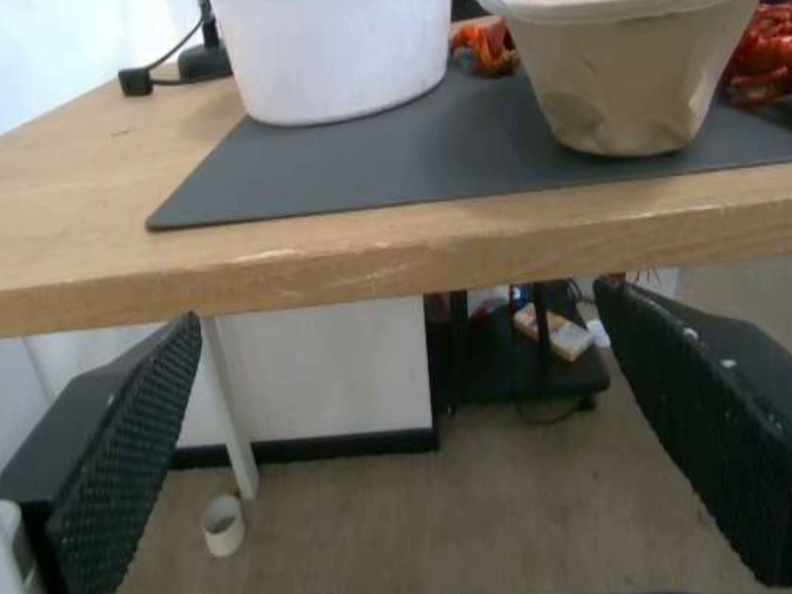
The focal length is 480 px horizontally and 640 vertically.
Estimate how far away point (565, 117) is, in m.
0.235
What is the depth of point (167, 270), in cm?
22.6
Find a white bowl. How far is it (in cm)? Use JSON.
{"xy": [336, 35], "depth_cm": 33.2}
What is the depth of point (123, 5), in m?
0.798
